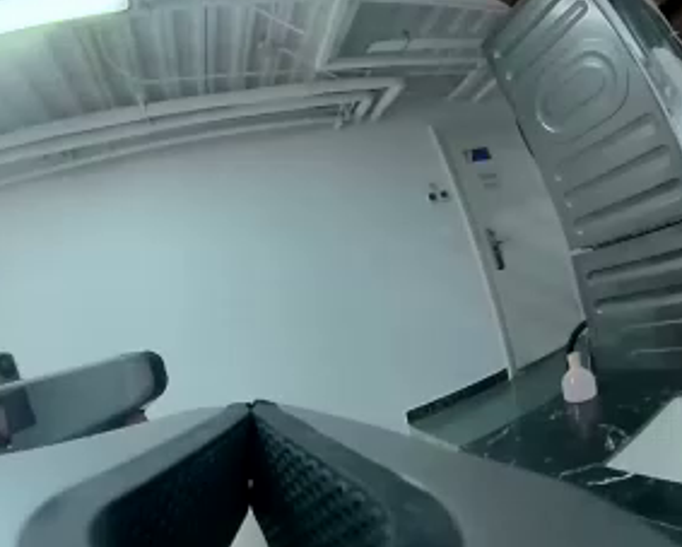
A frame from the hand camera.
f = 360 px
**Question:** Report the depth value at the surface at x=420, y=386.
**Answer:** I'd estimate 2.58 meters.

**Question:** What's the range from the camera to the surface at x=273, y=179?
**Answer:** It's about 2.43 meters away.

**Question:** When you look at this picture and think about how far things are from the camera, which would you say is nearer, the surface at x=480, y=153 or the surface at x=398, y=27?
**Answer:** The surface at x=398, y=27, by the look of it.

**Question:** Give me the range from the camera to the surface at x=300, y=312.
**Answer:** Maybe 2.36 meters.

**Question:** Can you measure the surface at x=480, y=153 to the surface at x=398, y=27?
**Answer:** Around 1.32 meters.

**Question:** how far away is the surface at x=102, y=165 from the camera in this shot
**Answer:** 2.05 meters from the camera.

